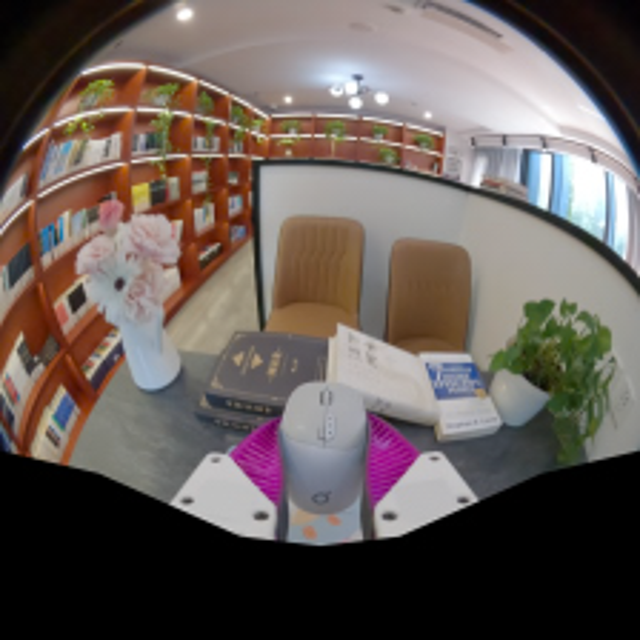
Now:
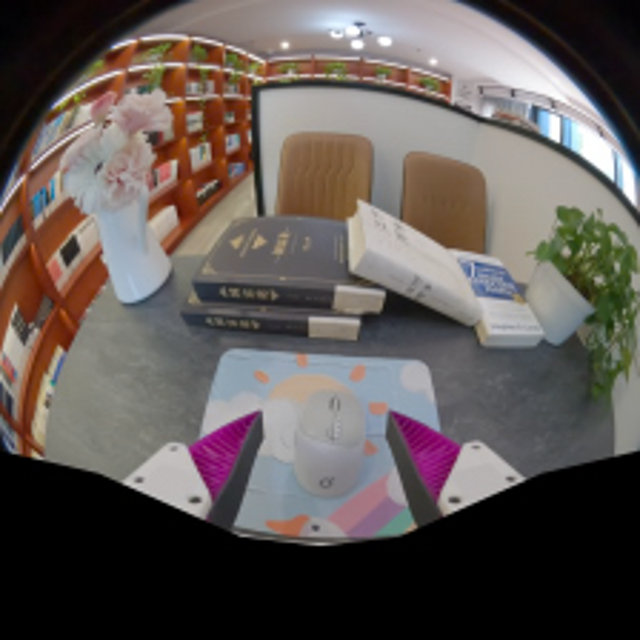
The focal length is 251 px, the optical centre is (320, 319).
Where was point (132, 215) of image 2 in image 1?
[151, 328]
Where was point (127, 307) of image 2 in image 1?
[144, 393]
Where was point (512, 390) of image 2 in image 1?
[463, 474]
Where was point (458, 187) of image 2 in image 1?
[443, 269]
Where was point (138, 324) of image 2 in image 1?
[156, 411]
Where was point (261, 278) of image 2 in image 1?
[258, 397]
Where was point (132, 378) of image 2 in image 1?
[155, 456]
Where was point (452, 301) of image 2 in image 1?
[411, 411]
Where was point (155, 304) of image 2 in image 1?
[170, 396]
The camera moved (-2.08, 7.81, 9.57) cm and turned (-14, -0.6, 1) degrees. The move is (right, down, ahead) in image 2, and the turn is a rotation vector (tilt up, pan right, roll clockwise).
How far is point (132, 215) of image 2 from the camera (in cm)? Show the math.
Same point in image 1: (151, 328)
Lens distortion: too large to triangulate
Depth ≈ 25.9 cm
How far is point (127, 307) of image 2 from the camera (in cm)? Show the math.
Same point in image 1: (144, 393)
Lens distortion: too large to triangulate
Depth ≈ 34.0 cm
